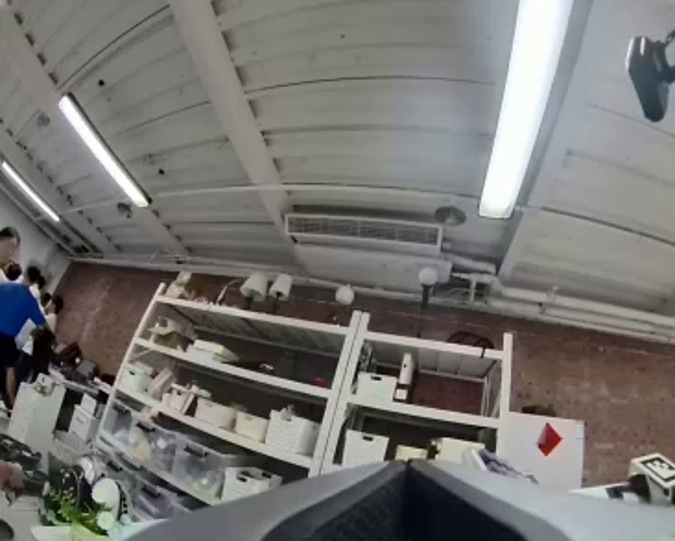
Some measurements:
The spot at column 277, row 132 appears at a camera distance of 6.6 ft.
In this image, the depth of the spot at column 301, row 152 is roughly 6.9 ft.
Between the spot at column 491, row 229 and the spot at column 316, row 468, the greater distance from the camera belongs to the spot at column 491, row 229.
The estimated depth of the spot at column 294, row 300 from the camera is 9.5 ft.
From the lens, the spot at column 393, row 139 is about 5.8 ft away.
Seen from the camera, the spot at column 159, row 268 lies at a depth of 12.1 ft.
